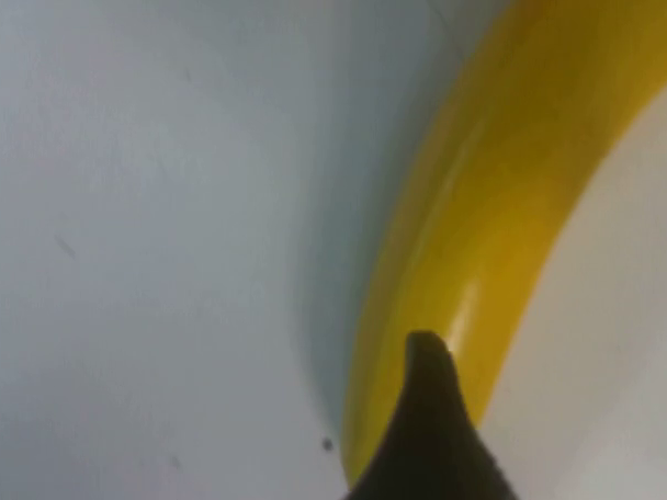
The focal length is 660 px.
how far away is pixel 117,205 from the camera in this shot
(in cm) 20.9 cm
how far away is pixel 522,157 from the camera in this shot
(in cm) 15.5 cm
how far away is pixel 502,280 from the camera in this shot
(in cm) 16.2 cm
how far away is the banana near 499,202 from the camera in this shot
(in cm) 15.7 cm
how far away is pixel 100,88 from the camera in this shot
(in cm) 20.6 cm
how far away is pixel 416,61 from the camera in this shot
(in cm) 19.3 cm
